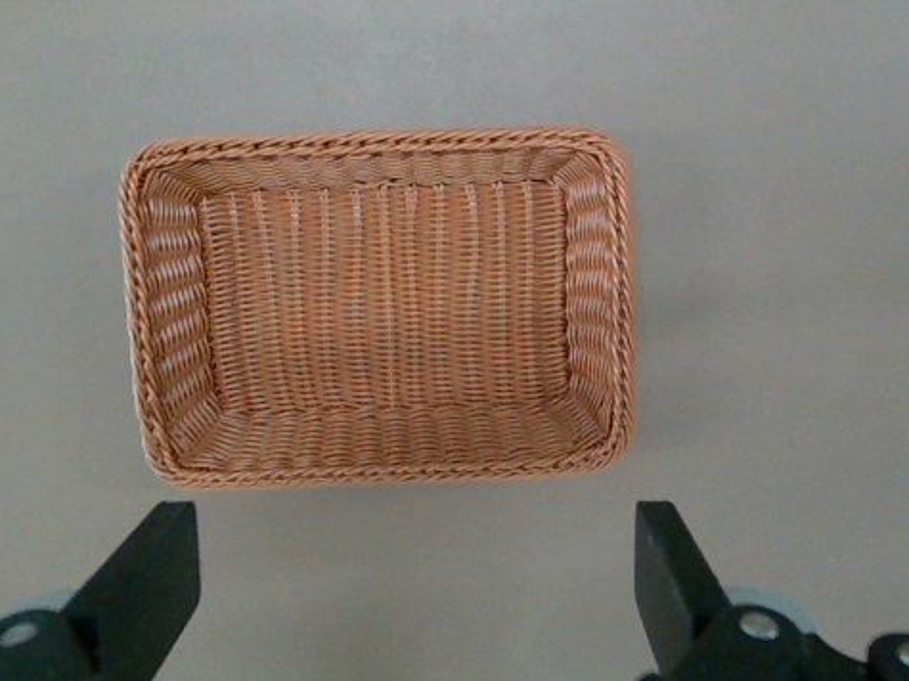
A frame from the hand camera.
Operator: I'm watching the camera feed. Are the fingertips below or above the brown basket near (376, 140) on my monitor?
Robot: below
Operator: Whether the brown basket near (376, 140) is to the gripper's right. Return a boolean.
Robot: false
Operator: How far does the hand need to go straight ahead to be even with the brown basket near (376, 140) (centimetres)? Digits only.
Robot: 34.3
